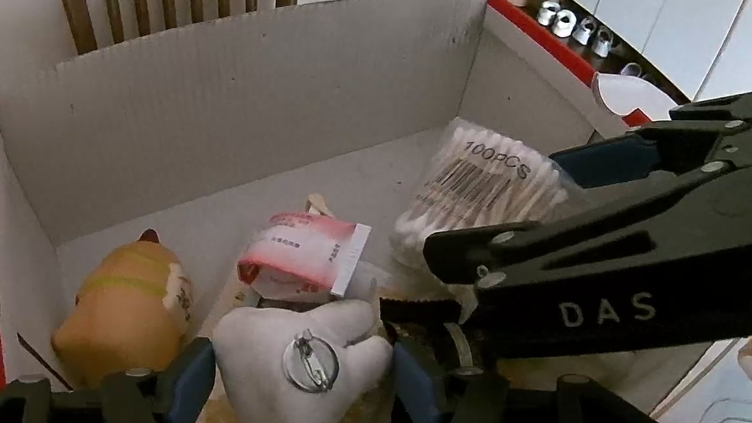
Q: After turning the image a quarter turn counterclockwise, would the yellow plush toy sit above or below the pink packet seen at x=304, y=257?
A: below
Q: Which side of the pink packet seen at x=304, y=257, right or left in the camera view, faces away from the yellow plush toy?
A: right
